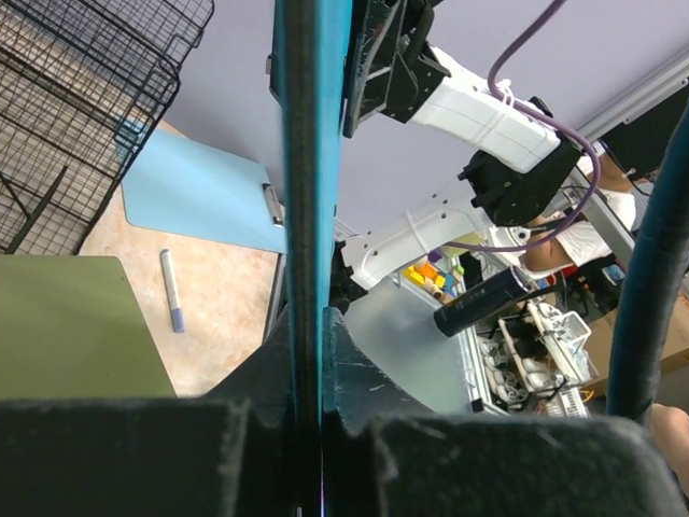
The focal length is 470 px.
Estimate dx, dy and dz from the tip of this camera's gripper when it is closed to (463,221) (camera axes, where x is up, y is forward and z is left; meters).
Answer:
(0.065, 0.438, -0.156)

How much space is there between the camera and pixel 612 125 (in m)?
0.842

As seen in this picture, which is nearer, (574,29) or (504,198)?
(504,198)

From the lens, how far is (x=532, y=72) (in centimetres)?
80.0

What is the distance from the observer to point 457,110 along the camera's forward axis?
1.462ft

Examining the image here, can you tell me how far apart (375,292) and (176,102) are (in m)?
0.530

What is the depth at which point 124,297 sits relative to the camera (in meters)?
0.331

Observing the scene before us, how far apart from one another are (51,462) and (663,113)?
106.6 cm

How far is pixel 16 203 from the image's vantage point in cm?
51.3

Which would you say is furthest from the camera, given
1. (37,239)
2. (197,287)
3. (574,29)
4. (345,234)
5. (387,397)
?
(345,234)

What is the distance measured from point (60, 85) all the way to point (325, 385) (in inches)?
30.34

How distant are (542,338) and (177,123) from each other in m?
2.505

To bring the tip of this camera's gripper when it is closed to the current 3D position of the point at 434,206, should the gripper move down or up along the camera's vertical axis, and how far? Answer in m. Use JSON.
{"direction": "up", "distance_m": 0.086}

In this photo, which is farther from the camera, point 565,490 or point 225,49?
point 225,49

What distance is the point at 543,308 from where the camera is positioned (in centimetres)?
286.3

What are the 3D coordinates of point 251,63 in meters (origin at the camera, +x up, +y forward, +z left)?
(0.336, 0.788, 0.162)

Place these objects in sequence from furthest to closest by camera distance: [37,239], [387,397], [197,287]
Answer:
[197,287]
[37,239]
[387,397]

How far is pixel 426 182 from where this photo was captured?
0.956m

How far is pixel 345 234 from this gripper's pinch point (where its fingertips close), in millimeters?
868

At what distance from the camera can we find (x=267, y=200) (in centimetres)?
87.5

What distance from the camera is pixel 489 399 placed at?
1.064m

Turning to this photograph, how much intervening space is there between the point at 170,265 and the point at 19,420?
2.040ft

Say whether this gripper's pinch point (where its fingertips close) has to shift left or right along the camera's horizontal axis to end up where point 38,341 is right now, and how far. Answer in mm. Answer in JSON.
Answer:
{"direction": "left", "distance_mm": 178}

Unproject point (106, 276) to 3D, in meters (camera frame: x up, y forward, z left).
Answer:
(-0.013, 0.332, 0.177)

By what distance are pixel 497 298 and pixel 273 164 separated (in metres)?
0.542

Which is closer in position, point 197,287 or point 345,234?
point 197,287

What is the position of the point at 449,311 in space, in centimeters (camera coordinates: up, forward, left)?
(-11.9, 105.6, -23.1)
